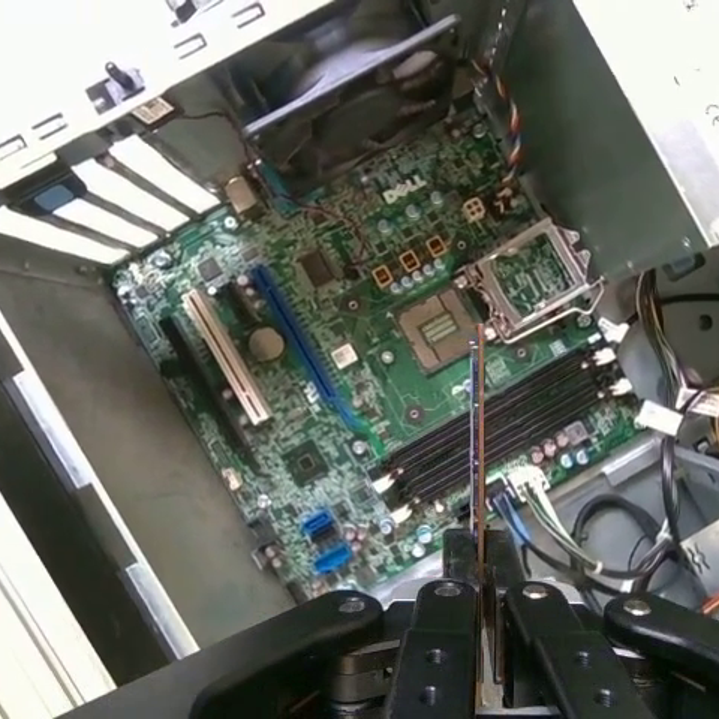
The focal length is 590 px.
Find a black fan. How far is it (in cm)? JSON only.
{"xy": [334, 90], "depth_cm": 21.8}
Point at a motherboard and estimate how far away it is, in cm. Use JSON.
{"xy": [304, 325], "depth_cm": 35.6}
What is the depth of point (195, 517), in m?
0.308
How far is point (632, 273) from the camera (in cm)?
30.1
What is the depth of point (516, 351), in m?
0.362
